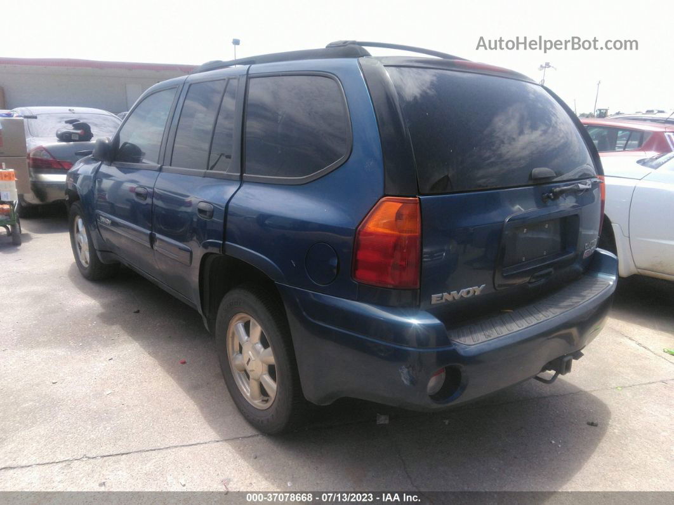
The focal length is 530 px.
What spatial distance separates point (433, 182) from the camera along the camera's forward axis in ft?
6.99

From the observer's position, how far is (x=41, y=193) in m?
7.33

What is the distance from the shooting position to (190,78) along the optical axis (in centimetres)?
351

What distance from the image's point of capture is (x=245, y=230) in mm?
2559

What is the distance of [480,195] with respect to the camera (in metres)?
2.26

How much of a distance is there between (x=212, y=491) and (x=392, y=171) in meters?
1.63

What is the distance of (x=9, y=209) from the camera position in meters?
6.39

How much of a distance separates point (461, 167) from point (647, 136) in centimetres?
477

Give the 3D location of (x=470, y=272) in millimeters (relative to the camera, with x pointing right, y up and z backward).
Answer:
(568, -86, -2238)

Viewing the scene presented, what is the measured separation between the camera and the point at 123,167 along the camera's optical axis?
402cm

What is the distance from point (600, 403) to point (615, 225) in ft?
6.26

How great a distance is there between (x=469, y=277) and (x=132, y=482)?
179cm

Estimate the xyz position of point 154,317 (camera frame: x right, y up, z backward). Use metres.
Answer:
(-1.51, -0.53, -4.35)

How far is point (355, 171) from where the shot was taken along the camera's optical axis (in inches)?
85.5

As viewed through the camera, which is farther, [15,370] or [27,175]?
[27,175]

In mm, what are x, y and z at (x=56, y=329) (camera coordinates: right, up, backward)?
(-2162, -591, -4055)

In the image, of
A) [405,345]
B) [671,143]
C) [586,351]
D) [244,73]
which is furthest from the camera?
[671,143]

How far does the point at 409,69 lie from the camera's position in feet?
7.67

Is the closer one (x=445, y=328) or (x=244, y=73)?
(x=445, y=328)

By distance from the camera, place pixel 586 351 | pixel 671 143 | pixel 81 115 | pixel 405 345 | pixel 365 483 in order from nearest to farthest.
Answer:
pixel 405 345
pixel 365 483
pixel 586 351
pixel 671 143
pixel 81 115

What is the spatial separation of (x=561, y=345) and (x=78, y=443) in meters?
2.45

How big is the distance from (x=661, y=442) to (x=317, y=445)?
1839mm
